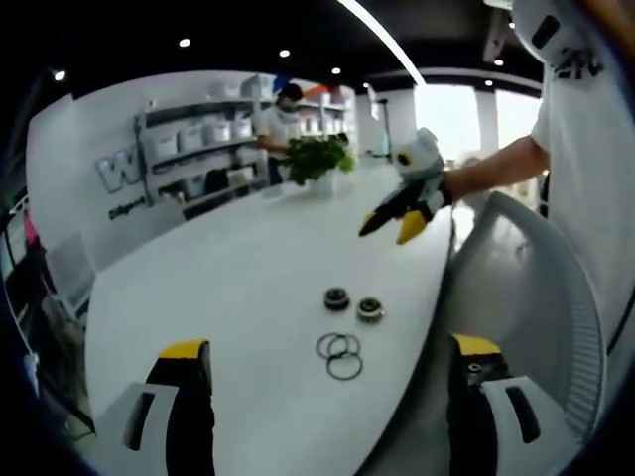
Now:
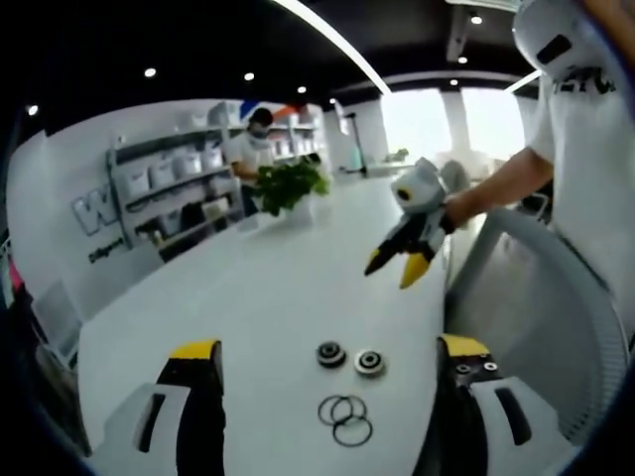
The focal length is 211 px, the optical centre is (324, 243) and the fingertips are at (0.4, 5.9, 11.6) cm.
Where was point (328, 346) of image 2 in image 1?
[335, 290]
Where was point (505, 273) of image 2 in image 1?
[501, 254]
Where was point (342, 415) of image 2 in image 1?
[338, 350]
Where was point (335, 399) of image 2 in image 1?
[334, 336]
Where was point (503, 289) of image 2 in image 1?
[499, 269]
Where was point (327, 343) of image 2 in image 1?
[335, 288]
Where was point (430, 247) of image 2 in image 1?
[428, 207]
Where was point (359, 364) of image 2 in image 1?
[360, 308]
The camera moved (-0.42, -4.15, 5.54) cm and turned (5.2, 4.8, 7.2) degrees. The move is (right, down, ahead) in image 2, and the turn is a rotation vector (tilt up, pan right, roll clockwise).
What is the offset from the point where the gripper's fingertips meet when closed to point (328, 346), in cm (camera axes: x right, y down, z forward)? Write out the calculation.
In image 1: (335, 290)
Lens distortion: too large to triangulate
Depth by eye: about 28.4 cm
Right of the camera: about 0.6 cm
Down from the camera: about 15.1 cm
Offset = (right, down, depth) - fingertips = (0.6, 15.1, 28.4) - (0.4, 5.9, 11.6) = (0.2, 9.2, 16.8) cm
Between the fingers? no
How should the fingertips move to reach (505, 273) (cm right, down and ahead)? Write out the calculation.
In image 1: (501, 254)
Lens distortion: too large to triangulate
Depth by eye: about 21.4 cm
Right of the camera: about 25.4 cm
Down from the camera: about 4.2 cm
Offset = (right, down, depth) - fingertips = (25.4, 4.2, 21.4) - (0.4, 5.9, 11.6) = (25.0, -1.7, 9.8) cm
Between the fingers? no
